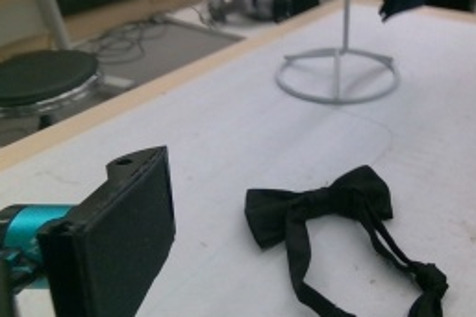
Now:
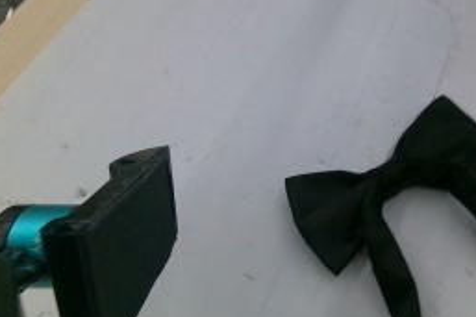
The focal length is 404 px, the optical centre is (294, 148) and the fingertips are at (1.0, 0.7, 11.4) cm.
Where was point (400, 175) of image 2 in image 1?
[324, 199]
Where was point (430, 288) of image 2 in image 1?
[324, 270]
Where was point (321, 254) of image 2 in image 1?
[254, 232]
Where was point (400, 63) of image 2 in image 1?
[349, 152]
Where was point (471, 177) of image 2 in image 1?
[371, 212]
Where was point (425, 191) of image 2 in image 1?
[340, 218]
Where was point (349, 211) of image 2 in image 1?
[280, 212]
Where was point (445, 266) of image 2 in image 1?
[340, 261]
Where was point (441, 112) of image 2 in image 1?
[362, 173]
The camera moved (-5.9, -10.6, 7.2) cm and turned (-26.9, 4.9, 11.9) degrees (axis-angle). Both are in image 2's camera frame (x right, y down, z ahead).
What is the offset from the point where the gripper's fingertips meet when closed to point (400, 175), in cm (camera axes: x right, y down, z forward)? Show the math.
Same point in image 1: (324, 199)
Lens distortion: small
Without the rotation = (324, 199) rotated by (26.9, -4.9, -11.9) degrees = (279, 1)
Parallax in y = 1 - 175 = -174 px
Pixels from centre = 1 - 148 = -147 px
Depth = (focal length · move down - pixels from centre · move ahead) / parallax = (404 · (-10.6) - (-147) · 7.2) / (-174) = (-4282.4 - (-1058.4)) / (-174) = -3224 / (-174) = 18.5 cm
Right of the camera = (x - centre x) · depth / focal length = (400 - 294) · 18.5 / 404 = 4.9 cm
Down from the camera = (y - centre y) · depth / focal length = (175 - 148) · 18.5 / 404 = 1.2 cm
From the fingertips = (right, down, depth) - fingertips = (4.9, 1.2, 18.5) - (1.0, 0.7, 11.4) = (3.9, 0.5, 7.1) cm
Would the fingertips close on that exact spot? no
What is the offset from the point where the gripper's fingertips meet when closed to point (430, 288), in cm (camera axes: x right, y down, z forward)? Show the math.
Same point in image 1: (324, 270)
Lens distortion: small
Without the rotation = (324, 270) rotated by (26.9, -4.9, -11.9) degrees = (293, 72)
Parallax in y = 72 - 288 = -216 px
Pixels from centre = 72 - 148 = -76 px
Depth = (focal length · move down - pixels from centre · move ahead) / parallax = (404 · (-10.6) - (-76) · 7.2) / (-216) = (-4282.4 - (-547.2)) / (-216) = -3735.2 / (-216) = 17.3 cm
Right of the camera = (x - centre x) · depth / focal length = (430 - 294) · 17.3 / 404 = 5.8 cm
Down from the camera = (y - centre y) · depth / focal length = (288 - 148) · 17.3 / 404 = 6.0 cm
From the fingertips = (right, down, depth) - fingertips = (5.8, 6.0, 17.3) - (1.0, 0.7, 11.4) = (4.8, 5.3, 5.9) cm
Would the fingertips close on that exact spot? no
